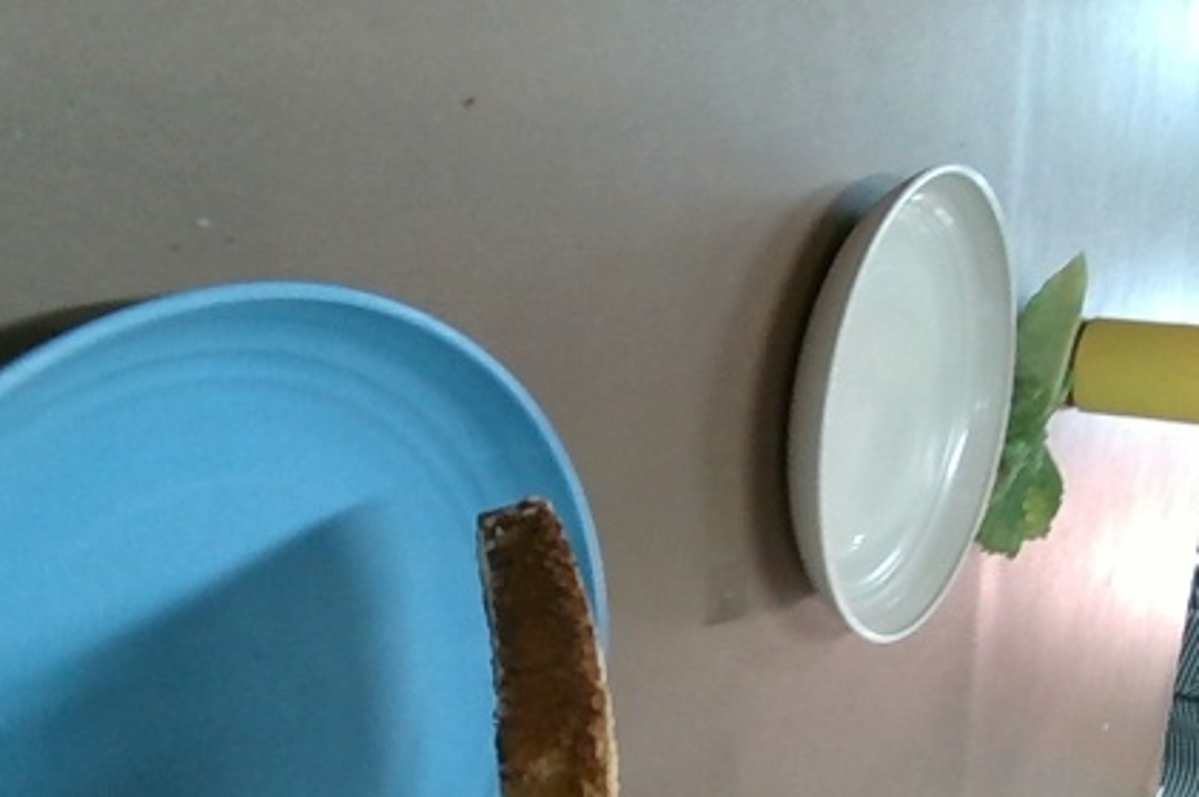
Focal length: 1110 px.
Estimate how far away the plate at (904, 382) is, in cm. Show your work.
Actual span ~ 19.4 cm
Edge pixels: (861, 633), (938, 170)
Span in the image = sqrt((938 - 861)**2 + (633 - 170)**2) = 469 px
Depth = focal length * actual span / span in the image = 1110 * 19.4 / 469 = 45.9 cm
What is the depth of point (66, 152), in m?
0.19
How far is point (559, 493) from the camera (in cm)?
28.0
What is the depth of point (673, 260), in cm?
34.6
